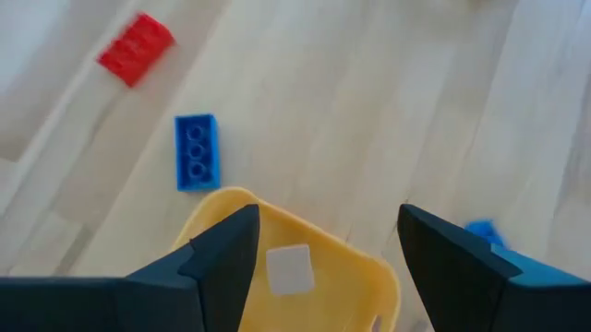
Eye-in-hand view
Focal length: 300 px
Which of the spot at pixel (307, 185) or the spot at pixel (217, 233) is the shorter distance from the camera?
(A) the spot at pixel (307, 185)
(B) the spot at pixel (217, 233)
B
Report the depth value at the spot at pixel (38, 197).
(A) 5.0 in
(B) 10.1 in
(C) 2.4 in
B
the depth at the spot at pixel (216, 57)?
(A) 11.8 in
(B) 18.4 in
A
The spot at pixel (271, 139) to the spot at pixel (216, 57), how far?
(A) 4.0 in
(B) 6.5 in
A
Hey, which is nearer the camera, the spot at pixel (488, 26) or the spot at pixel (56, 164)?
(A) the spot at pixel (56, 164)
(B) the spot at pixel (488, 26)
A
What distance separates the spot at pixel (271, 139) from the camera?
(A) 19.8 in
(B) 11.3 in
B
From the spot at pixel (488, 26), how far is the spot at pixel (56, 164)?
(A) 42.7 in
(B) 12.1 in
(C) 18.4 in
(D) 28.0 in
C
